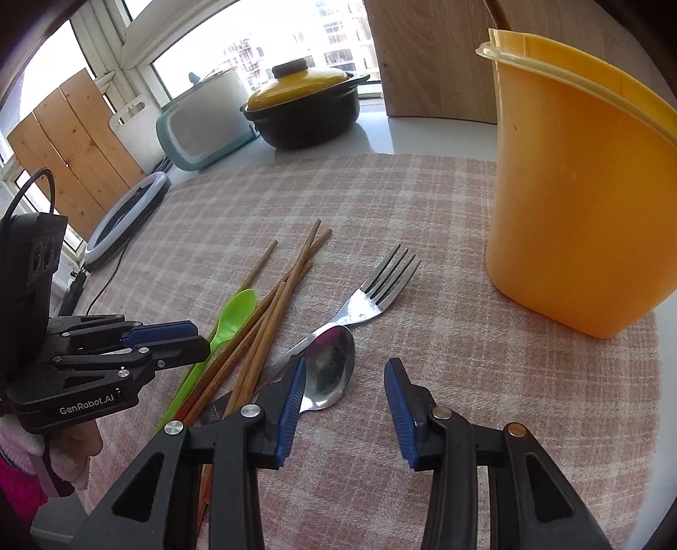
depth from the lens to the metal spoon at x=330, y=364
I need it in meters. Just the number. 0.141
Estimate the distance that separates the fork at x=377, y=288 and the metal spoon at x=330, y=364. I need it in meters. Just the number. 0.057
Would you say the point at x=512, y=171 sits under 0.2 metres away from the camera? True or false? true
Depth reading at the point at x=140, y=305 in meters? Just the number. 0.230
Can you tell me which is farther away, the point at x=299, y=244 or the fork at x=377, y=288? point at x=299, y=244
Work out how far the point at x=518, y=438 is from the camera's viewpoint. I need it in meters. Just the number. 0.059
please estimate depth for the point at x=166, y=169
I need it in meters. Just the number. 0.496
